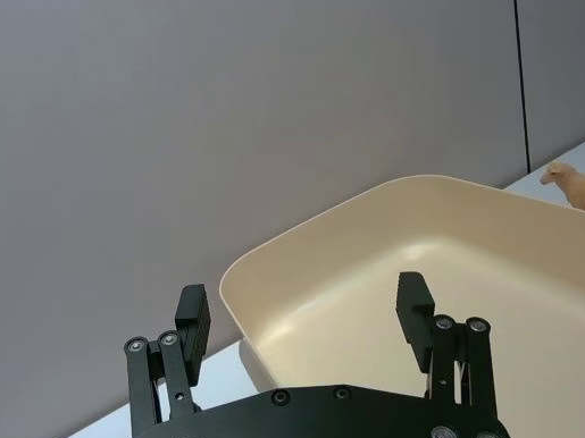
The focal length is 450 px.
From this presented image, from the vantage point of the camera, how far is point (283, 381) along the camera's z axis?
348 millimetres

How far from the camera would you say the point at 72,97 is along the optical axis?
30.4cm

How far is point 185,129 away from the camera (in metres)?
0.35

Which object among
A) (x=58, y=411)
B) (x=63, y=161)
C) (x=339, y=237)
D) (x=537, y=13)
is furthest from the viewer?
(x=537, y=13)

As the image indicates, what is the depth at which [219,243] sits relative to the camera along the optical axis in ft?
1.28

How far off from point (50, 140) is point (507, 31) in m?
0.47

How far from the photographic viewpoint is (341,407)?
0.397 feet

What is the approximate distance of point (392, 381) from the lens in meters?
0.33

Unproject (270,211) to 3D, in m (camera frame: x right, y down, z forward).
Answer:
(-0.020, -0.007, 0.407)

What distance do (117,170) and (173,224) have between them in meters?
0.06

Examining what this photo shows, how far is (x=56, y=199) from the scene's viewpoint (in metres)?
0.32

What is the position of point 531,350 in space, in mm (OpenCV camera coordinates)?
(171, 94, 328)

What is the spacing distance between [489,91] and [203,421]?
49.1cm

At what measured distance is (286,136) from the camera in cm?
39.5

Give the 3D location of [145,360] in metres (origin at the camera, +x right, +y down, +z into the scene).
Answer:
(-0.050, 0.048, 0.153)

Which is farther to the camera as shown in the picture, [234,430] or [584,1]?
[584,1]

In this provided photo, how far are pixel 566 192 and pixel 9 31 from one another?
472 millimetres

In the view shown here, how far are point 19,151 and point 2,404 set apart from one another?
0.19 meters

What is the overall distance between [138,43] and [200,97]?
0.06 meters

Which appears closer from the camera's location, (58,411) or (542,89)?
(58,411)

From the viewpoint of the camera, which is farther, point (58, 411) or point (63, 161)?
point (58, 411)

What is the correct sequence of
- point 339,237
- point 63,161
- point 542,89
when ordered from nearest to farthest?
1. point 63,161
2. point 339,237
3. point 542,89

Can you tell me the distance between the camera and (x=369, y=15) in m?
0.40
